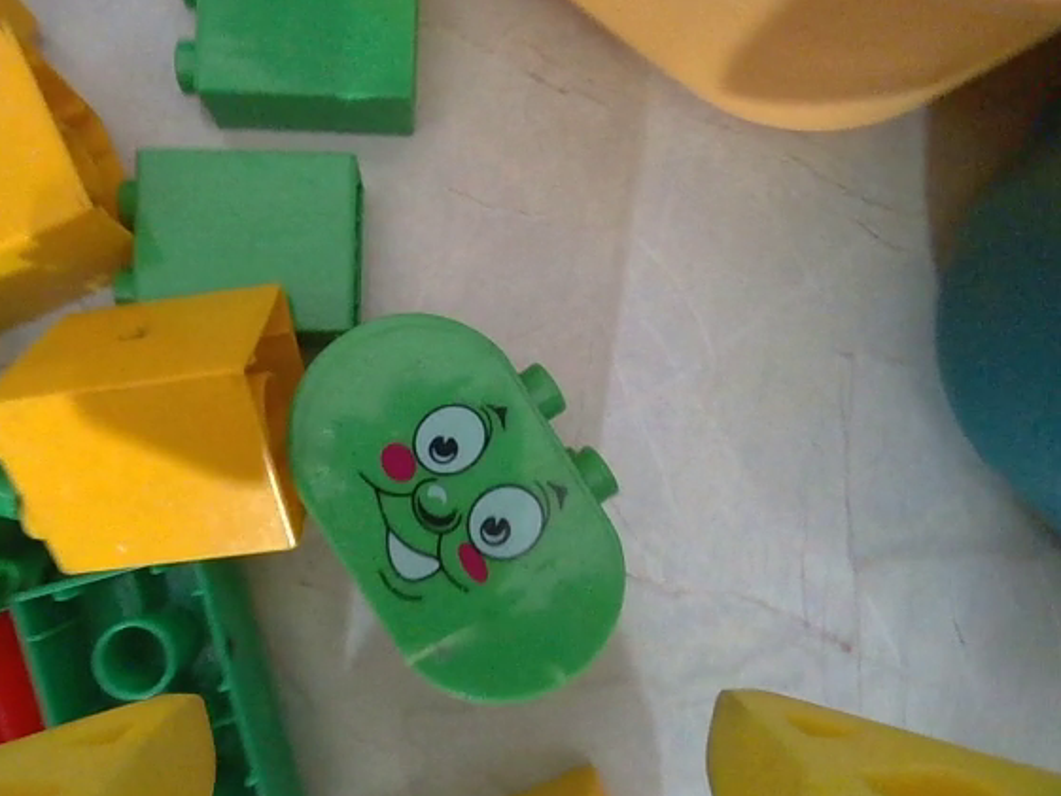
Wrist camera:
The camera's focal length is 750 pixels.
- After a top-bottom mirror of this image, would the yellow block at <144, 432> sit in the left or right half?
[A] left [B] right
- A
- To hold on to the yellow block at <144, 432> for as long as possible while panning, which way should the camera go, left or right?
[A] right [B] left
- B
